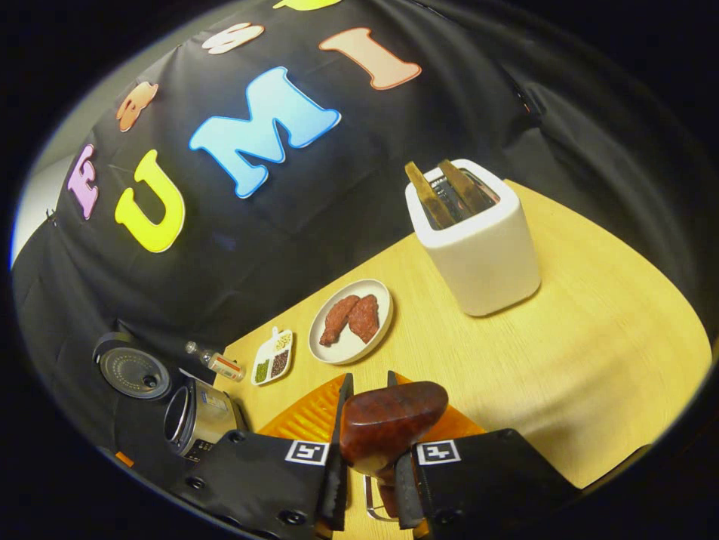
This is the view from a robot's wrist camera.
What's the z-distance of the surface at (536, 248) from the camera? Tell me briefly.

I'd say 300 millimeters.

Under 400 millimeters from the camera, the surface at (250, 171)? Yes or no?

No

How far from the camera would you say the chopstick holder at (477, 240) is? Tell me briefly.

Somewhere near 207 millimeters.

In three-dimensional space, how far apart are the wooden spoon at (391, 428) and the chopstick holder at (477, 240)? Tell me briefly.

Roughly 199 millimeters in a straight line.

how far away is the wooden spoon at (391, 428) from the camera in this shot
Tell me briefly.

Roughly 61 millimeters.

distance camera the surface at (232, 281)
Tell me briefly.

The surface at (232, 281) sits about 704 millimeters away.

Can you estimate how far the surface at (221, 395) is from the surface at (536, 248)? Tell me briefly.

Best guess: 749 millimeters.

